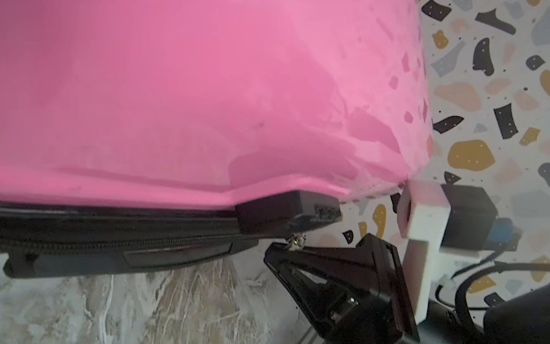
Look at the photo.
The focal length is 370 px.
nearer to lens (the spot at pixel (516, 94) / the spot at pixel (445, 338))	The spot at pixel (445, 338).
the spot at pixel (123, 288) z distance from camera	28.4 cm.
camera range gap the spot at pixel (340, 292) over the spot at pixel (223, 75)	21.5 cm.
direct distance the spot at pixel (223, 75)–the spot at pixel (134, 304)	26.1 cm.
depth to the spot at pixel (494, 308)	32.3 cm.
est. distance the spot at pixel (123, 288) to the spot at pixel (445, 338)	24.7 cm.
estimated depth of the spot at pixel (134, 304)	29.3 cm.
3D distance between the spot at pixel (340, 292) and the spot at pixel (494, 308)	11.1 cm.
